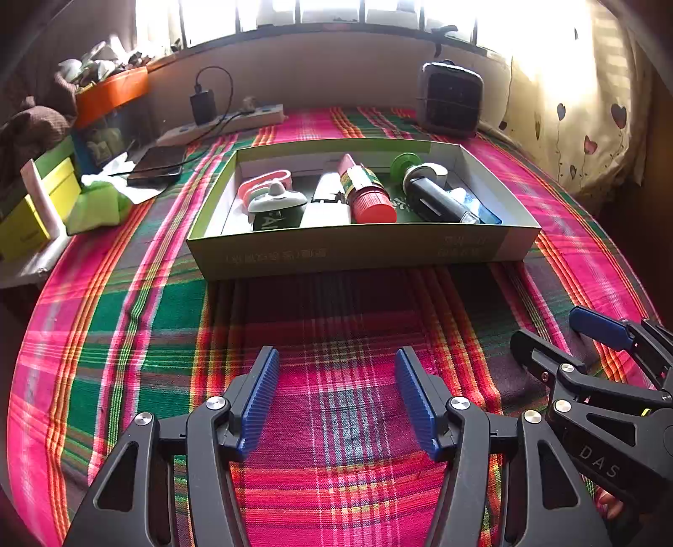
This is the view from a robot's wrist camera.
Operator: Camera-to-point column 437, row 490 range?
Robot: roughly 8.2 centimetres
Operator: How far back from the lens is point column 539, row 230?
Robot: roughly 14.7 centimetres
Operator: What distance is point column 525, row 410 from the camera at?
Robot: roughly 10.1 centimetres
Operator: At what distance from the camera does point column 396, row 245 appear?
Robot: roughly 14.8 centimetres
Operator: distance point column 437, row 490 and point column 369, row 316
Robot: roughly 9.9 centimetres
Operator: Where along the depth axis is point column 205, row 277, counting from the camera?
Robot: roughly 15.4 centimetres
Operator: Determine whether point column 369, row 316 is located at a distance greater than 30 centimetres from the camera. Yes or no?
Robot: no
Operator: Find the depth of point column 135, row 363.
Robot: roughly 11.9 centimetres
